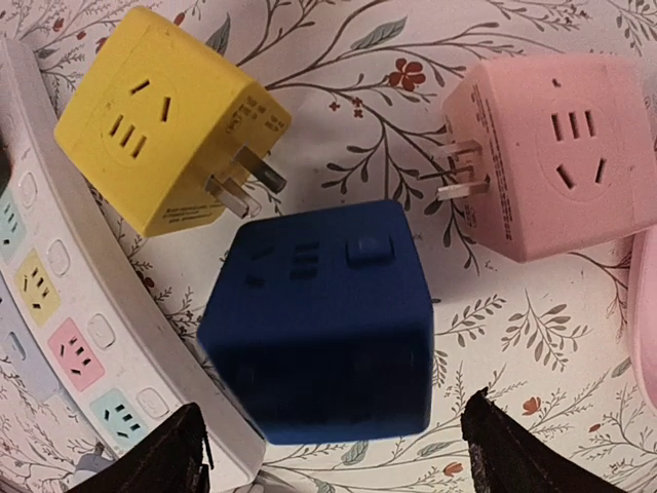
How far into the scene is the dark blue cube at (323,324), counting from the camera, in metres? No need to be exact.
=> 0.08 metres.
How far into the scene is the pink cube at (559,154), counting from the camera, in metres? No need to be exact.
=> 0.08 metres.
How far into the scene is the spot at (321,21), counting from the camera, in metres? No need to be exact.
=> 0.14 metres.
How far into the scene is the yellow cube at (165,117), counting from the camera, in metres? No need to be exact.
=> 0.09 metres.
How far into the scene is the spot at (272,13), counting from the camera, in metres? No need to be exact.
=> 0.14 metres.
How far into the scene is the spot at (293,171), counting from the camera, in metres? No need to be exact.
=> 0.15 metres.
